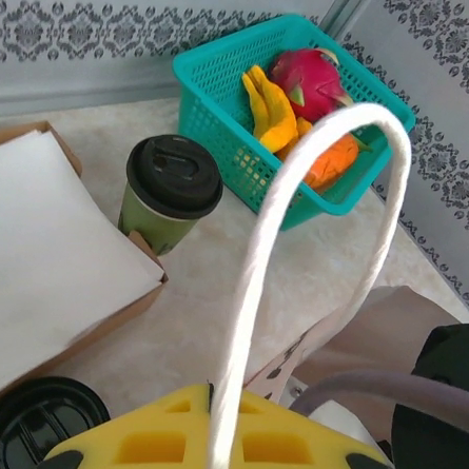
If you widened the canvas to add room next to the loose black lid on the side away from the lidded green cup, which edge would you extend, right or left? left
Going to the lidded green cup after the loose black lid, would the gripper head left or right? right
